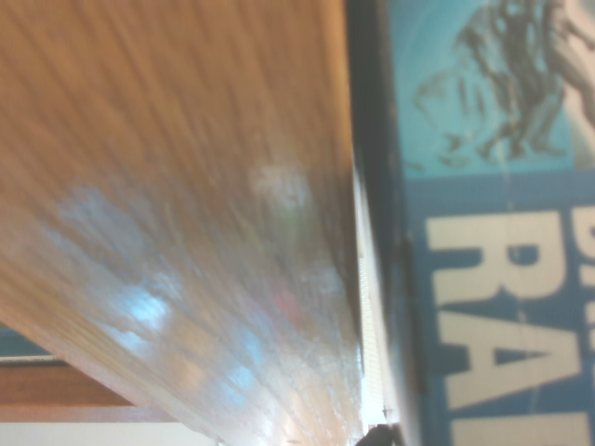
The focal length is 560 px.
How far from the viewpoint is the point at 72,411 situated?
10.12 inches

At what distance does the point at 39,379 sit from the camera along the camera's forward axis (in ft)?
0.841

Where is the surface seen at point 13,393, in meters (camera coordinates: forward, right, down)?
(0.254, -0.127, 0.079)

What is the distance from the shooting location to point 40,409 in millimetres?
254

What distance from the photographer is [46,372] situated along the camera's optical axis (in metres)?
0.258

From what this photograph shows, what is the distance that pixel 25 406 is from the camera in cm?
25.2

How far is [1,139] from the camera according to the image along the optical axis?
64mm

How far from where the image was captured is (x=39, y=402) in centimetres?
25.2

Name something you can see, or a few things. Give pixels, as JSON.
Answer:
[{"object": "cover", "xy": [493, 233]}]

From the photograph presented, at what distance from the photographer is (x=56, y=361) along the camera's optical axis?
0.850 feet
